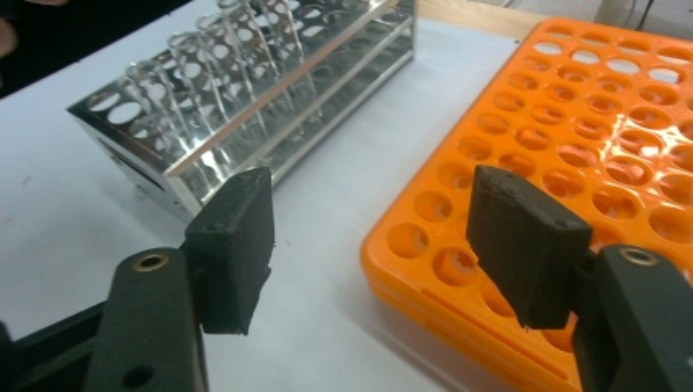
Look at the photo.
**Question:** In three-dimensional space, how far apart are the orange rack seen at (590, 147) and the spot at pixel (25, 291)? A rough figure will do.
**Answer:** Roughly 0.34 m in a straight line.

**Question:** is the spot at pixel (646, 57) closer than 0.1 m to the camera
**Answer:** No

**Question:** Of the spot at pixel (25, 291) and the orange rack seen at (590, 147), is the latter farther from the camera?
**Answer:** No

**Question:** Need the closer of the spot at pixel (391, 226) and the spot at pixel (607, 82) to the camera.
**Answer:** The spot at pixel (391, 226) is in front.

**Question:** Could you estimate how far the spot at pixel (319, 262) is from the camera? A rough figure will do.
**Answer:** I'd estimate 0.21 m.

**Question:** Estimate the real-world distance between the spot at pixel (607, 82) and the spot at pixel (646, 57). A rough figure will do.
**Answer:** Roughly 0.04 m.

